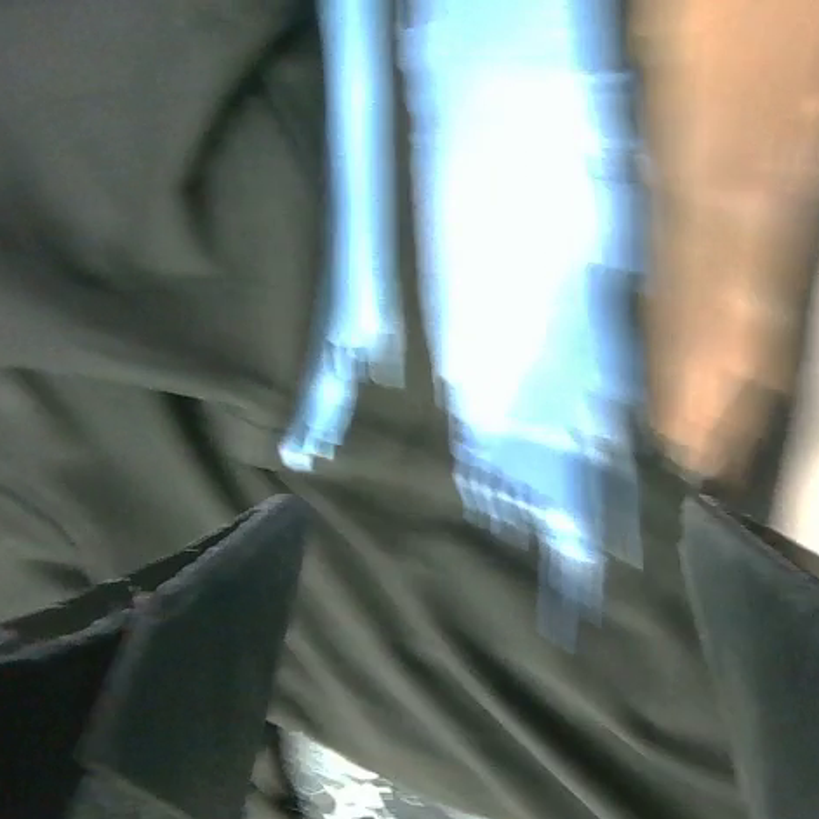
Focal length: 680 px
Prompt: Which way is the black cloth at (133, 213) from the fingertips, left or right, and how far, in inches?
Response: left by 3.6 in

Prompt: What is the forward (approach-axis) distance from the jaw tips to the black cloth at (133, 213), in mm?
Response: 71 mm

